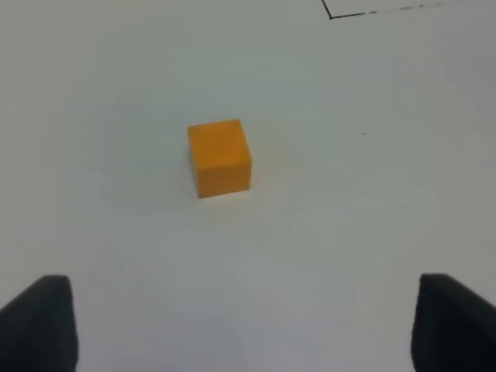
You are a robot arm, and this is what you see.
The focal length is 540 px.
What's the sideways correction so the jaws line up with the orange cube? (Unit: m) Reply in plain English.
0.013 m to the left, approximately.
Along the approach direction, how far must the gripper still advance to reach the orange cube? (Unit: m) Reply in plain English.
That'd be 0.257 m.
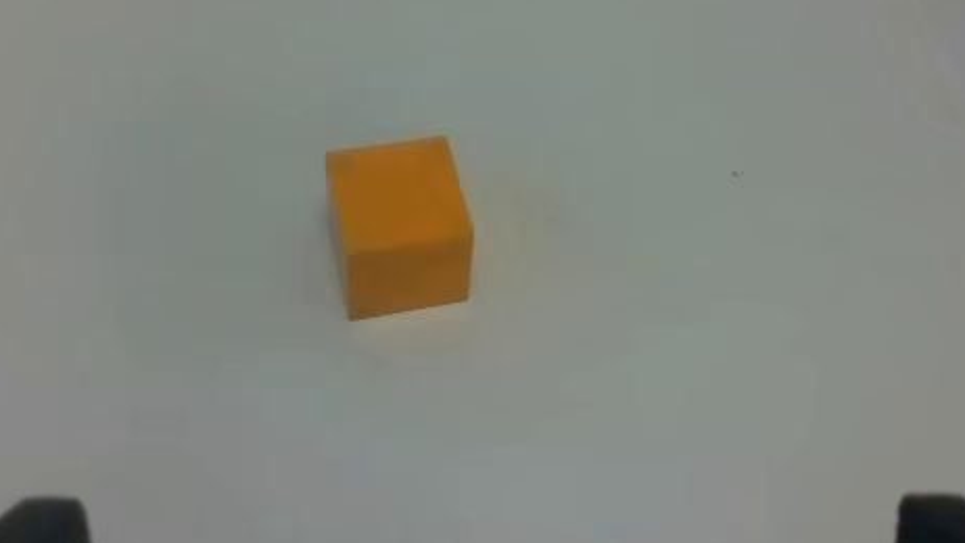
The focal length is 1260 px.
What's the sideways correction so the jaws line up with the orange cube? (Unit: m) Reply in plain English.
0.024 m to the left, approximately.
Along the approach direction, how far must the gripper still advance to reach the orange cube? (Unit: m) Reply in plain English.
That'd be 0.259 m.
